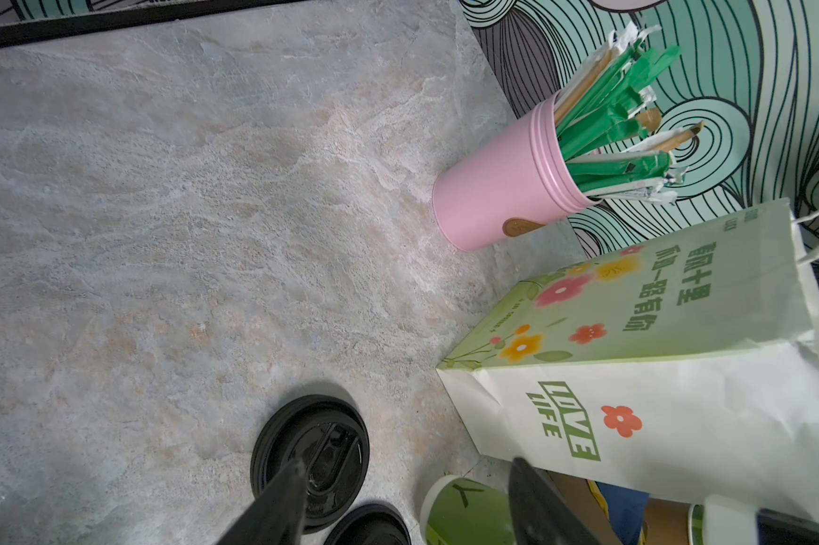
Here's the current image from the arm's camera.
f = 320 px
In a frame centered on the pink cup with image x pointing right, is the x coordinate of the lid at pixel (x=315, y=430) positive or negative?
negative
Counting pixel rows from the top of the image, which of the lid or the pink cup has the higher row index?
the lid
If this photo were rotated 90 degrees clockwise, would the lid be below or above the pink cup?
above
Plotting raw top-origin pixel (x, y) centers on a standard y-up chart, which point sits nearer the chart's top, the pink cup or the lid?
the lid
